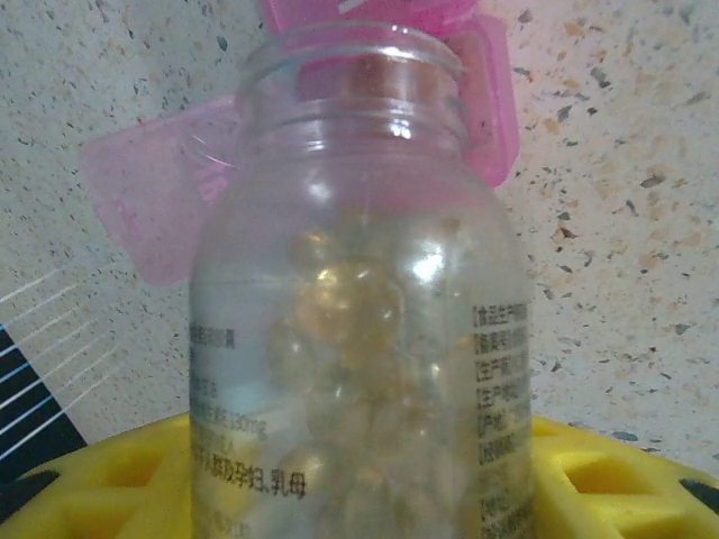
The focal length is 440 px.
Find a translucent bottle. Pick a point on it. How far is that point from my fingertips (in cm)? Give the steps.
Where the fingertips would meet: pixel (365, 429), depth ≈ 9.3 cm
Translucent bottle: pixel (361, 291), depth ≈ 5.1 cm
Ahead = object depth - fingertip depth = 5.1 - 9.3 = -4.2 cm
Right of the fingertips ≈ -0.1 cm
Down from the fingertips ≈ -3.2 cm
Straight-line distance = sqrt(ahead^2 + right^2 + down^2) = sqrt((-4.2)^2 + (-0.1)^2 + (-3.2)^2) = 5.3 cm
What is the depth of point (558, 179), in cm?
9.1
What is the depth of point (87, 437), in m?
0.39
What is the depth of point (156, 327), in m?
0.21
